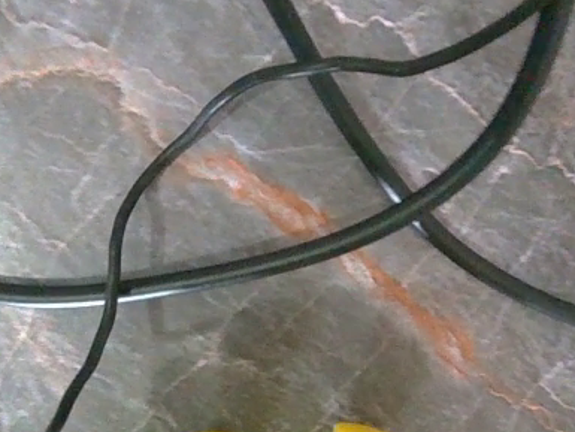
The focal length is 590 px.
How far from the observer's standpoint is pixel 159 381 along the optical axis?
0.089 m

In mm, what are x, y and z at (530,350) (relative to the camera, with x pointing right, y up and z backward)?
(39, -22, -94)

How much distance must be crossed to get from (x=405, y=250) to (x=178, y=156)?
37 mm

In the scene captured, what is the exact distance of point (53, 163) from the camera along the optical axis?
0.085m

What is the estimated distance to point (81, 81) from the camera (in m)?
0.084

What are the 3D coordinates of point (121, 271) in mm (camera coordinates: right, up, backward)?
(-25, -8, -87)

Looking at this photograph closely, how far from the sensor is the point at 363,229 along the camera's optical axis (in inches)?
3.39

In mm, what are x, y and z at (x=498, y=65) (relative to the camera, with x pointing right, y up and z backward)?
(32, 23, -89)

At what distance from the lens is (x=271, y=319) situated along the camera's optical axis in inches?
3.54

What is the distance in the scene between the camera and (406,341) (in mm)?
92

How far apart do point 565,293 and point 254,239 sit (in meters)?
0.050

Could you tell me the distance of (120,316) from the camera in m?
0.088

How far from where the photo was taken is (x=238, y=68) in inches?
3.37

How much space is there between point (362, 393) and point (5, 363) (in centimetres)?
5.5

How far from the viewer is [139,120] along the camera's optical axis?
85 mm

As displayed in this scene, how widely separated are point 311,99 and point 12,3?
0.146ft

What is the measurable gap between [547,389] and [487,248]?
26mm

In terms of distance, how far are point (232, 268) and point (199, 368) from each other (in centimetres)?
1.7
